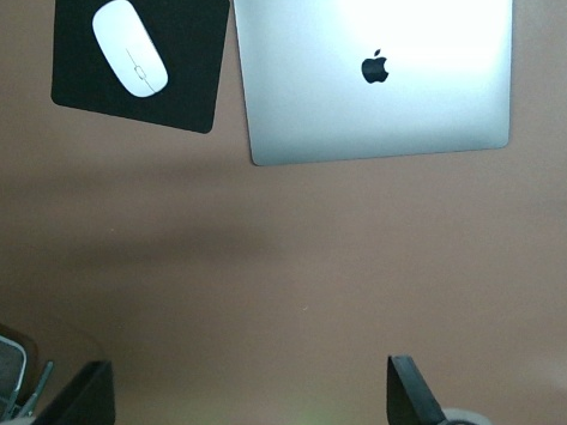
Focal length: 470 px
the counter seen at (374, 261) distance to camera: 604 millimeters
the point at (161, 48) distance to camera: 541 millimeters
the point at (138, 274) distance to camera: 639 millimeters
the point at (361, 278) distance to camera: 613 millimeters
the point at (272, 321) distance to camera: 644 millimeters
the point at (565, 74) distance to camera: 515 millimeters
